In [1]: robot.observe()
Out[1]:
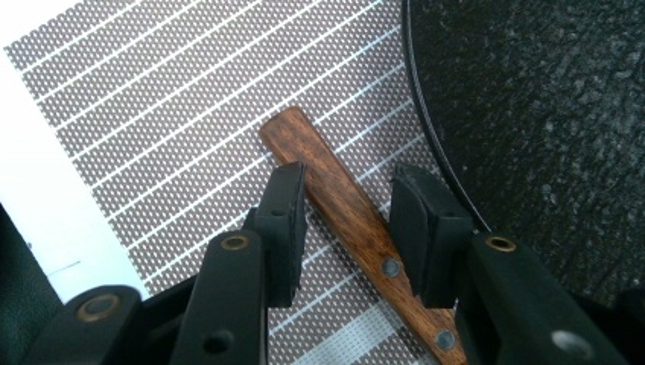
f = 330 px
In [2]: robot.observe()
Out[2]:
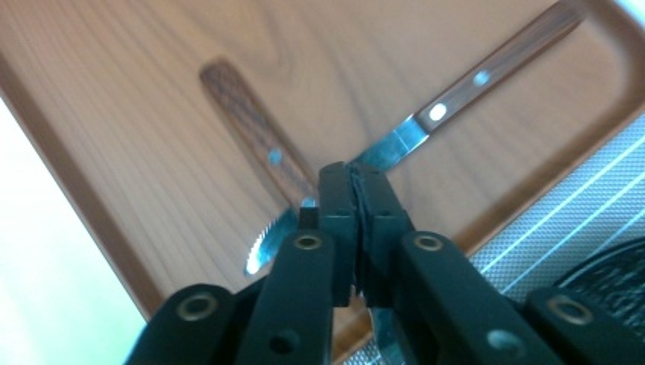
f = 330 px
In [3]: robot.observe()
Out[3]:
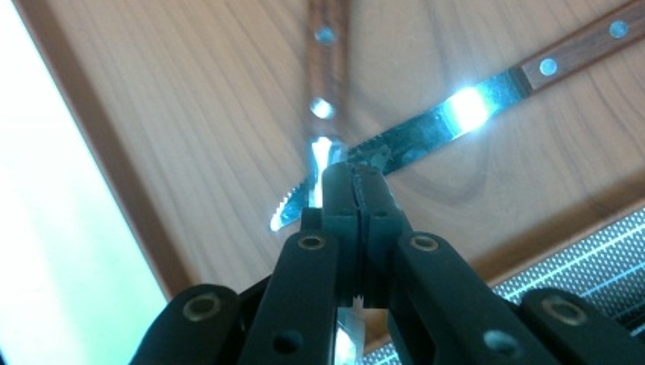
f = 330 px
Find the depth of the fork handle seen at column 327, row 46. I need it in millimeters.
about 129 millimeters
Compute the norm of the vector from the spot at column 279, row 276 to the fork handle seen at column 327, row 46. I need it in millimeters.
about 97 millimeters
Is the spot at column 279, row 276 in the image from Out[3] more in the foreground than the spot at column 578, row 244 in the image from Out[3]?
yes
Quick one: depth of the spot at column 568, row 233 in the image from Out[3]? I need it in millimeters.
about 124 millimeters
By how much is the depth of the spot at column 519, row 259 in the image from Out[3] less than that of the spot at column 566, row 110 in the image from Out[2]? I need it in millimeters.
35 millimeters
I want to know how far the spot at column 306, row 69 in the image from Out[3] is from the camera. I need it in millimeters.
about 129 millimeters
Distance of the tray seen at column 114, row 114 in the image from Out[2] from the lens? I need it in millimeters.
about 168 millimeters
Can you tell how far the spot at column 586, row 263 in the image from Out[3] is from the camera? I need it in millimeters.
about 127 millimeters
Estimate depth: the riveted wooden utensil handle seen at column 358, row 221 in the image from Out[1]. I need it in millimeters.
about 97 millimeters
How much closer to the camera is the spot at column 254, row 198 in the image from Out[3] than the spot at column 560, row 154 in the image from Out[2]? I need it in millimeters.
27 millimeters
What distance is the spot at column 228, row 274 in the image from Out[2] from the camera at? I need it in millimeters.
about 155 millimeters
